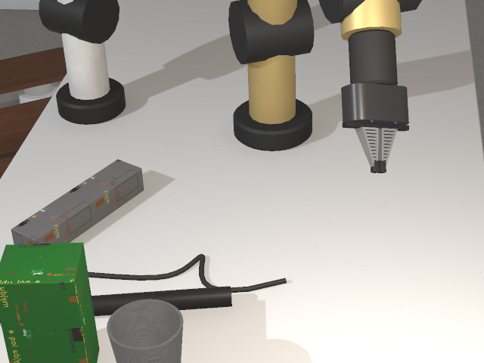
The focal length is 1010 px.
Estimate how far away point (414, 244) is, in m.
1.32
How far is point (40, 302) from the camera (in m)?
1.05
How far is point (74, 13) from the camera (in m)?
1.53
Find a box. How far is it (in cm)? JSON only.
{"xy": [82, 206], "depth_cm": 135.9}
